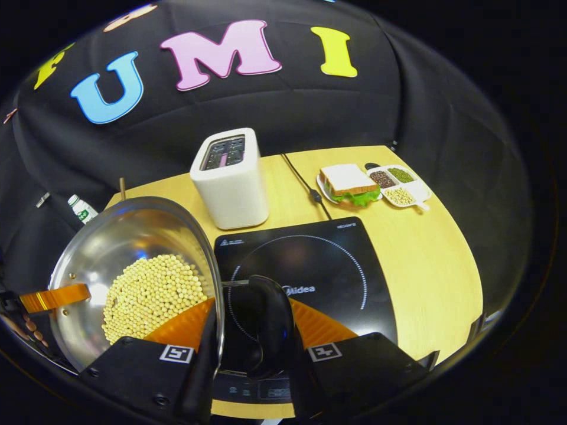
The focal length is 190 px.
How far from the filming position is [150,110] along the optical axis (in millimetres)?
460

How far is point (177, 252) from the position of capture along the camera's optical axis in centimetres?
18.3

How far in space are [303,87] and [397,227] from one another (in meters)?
0.597

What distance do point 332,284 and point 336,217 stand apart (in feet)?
0.613

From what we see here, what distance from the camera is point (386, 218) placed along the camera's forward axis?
0.379 metres

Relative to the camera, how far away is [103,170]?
52.7 cm

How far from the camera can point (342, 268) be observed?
0.870 ft

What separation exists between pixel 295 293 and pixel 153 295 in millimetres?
184

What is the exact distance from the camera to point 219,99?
0.522m

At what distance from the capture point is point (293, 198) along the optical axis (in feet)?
1.491

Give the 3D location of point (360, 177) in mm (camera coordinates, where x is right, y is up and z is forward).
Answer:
(184, 92, 414)

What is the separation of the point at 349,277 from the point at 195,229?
0.226m

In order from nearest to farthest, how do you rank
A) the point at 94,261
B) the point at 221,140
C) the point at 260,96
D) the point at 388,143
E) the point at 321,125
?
1. the point at 94,261
2. the point at 221,140
3. the point at 260,96
4. the point at 321,125
5. the point at 388,143

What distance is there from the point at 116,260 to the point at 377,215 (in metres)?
0.487

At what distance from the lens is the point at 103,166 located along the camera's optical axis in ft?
1.695

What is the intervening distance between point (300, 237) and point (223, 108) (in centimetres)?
57.1

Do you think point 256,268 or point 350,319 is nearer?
point 350,319

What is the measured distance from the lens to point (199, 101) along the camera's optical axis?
0.508 metres

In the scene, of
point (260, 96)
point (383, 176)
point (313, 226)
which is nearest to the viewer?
point (313, 226)

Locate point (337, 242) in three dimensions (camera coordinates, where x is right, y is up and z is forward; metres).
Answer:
(0.090, -0.055, 0.299)

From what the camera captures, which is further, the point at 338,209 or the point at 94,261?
the point at 338,209

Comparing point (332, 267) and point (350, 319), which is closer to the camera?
point (350, 319)

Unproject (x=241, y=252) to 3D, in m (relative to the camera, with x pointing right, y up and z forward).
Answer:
(-0.069, -0.075, 0.302)
